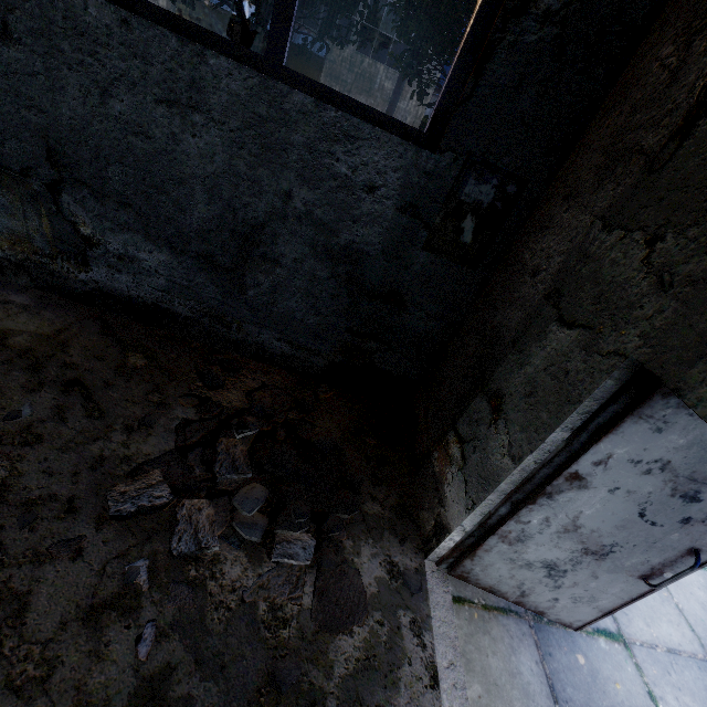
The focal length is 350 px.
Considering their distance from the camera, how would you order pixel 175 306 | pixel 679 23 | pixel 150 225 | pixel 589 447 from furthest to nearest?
pixel 175 306, pixel 150 225, pixel 679 23, pixel 589 447

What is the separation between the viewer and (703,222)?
1633 millimetres

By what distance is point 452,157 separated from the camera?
2.88m

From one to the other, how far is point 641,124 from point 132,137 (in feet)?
12.1

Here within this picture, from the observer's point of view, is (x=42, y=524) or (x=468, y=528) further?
(x=468, y=528)

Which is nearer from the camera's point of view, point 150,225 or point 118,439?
point 118,439

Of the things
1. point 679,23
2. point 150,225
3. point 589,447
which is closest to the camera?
point 589,447

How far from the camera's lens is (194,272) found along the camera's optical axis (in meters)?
3.53

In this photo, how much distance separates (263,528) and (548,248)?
9.82ft

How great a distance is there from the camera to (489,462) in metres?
2.53

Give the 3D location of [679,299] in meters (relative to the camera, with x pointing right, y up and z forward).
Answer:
(1.49, 0.24, 1.62)

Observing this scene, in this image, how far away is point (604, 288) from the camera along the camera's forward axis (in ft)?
6.73

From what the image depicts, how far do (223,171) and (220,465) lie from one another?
2.45 meters

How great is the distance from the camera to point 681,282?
64.5 inches

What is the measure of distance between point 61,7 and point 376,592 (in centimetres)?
472

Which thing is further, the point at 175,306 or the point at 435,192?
the point at 175,306

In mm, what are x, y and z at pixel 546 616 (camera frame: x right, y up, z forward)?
(1579, -2159, 2896)

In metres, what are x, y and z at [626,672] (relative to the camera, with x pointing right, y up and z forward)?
(2.24, -2.62, 2.90)

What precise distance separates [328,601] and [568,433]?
6.25 feet

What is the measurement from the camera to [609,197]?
7.43 ft

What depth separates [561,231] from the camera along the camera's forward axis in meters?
2.62

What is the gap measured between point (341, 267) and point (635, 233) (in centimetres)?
224

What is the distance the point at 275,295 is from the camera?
143 inches
